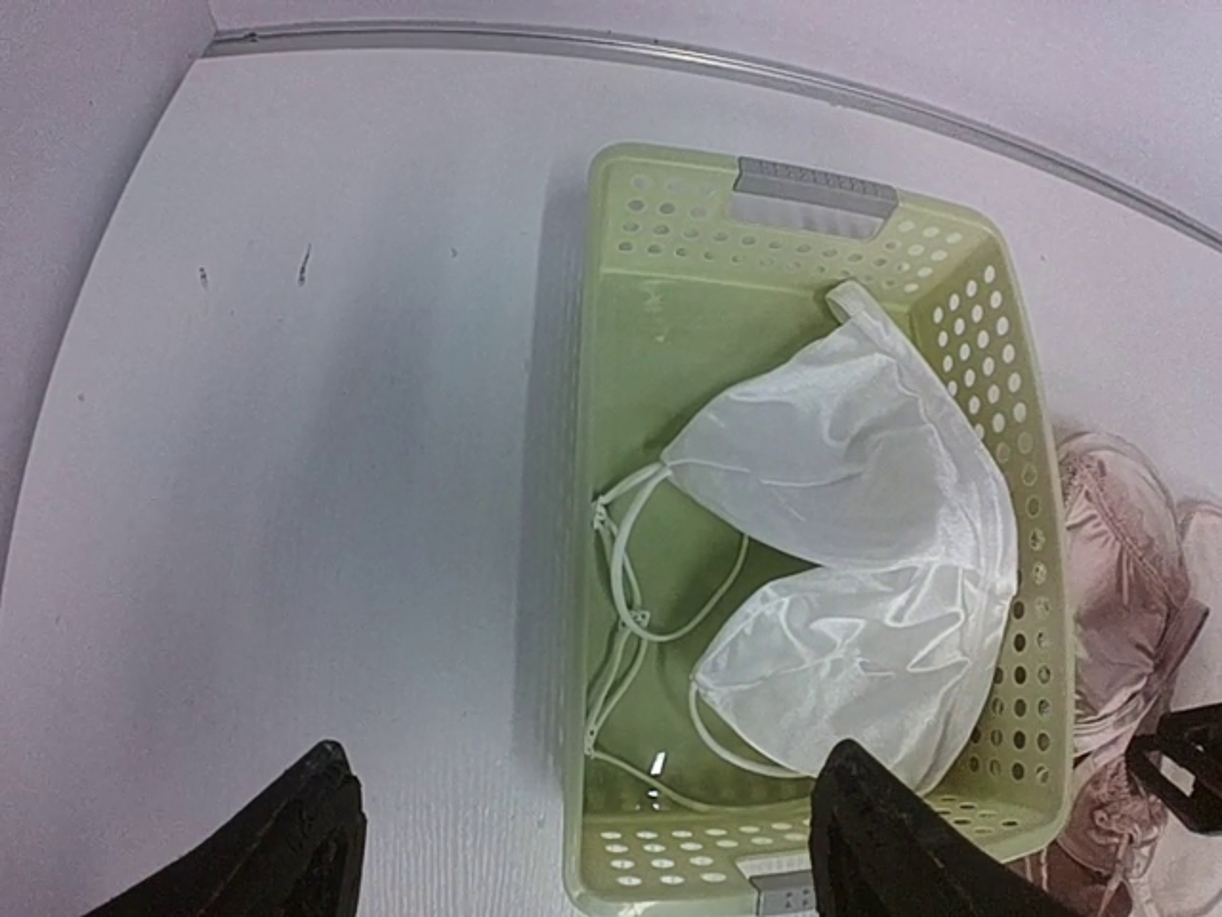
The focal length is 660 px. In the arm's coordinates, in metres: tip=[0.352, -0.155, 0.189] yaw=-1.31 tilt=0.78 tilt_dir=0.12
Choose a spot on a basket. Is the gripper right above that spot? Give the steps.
Basket: at (715, 258)
Where the gripper would land: (532, 707)
Gap right in the picture ≈ 0.082 m
Gap up in the picture ≈ 0.211 m
Picture right, in the arm's axes = (cos(yaw), sin(yaw)) = (cos(-1.31), sin(-1.31)) = (0.258, -0.966)
Picture up, in the arm's axes = (-sin(yaw), cos(yaw)) = (0.966, 0.258)
Move = gap right × picture right + gap up × picture up = 0.082 × (0.258, -0.966) + 0.211 × (0.966, 0.258) = (0.225, -0.025) m
Goal = tip + move = (0.352, -0.155) + (0.225, -0.025) = (0.577, -0.180) m
Distance to move = √(0.225² + (-0.025)²) = 0.226 m
Lined up (within 0.02 m)? 0.226 ≥ 0.02, so no
